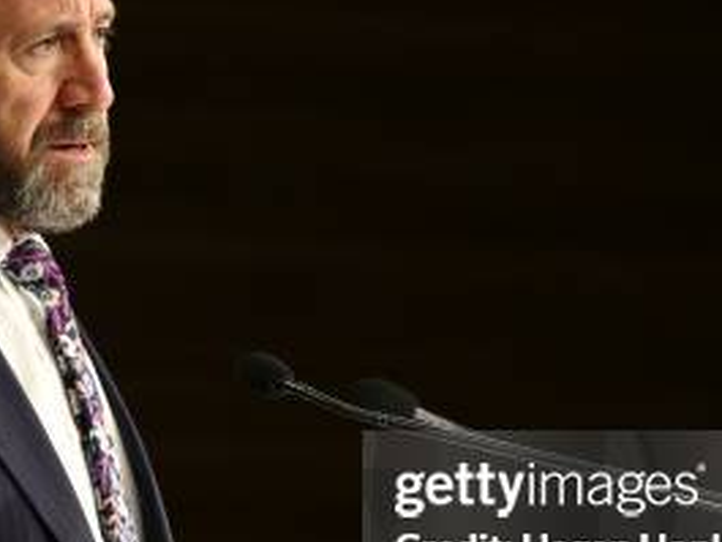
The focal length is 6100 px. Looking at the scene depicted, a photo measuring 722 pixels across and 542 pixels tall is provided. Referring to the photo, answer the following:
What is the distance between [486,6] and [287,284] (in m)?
0.65

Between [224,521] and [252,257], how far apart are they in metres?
0.48

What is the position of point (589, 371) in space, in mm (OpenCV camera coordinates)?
(411, 181, 10973)

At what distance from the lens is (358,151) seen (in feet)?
36.3

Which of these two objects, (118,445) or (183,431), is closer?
(118,445)

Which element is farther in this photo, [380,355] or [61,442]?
[380,355]

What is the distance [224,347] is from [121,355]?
0.19 meters

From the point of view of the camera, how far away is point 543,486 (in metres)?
10.7

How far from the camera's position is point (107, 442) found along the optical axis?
5.46 m

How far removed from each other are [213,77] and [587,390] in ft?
2.92

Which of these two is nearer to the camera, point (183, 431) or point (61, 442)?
point (61, 442)

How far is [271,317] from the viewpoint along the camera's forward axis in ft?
35.9

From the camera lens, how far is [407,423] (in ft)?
18.3

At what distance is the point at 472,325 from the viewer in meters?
11.0

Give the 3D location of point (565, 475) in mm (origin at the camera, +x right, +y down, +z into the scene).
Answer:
(363, 363, 10829)

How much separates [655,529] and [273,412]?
0.73 m

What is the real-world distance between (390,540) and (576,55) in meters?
0.97

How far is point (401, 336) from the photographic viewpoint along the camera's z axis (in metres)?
11.0

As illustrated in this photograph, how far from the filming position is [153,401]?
36.0ft

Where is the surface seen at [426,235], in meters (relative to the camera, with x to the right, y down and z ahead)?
(0.12, -0.06, 11.07)

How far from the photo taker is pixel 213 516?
11.0m
